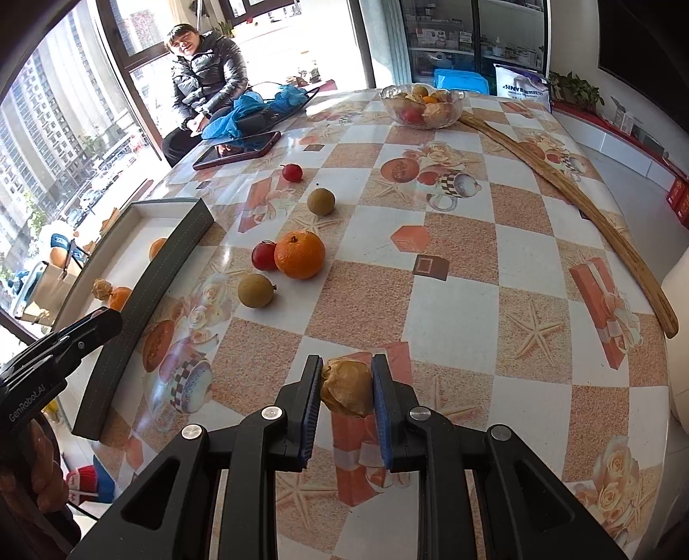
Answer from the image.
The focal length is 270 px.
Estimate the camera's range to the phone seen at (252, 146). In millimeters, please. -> 360
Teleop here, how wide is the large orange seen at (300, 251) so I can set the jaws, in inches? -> 1.4
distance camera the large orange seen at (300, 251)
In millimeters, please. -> 181
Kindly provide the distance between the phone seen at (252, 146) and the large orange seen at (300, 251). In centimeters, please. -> 29.9
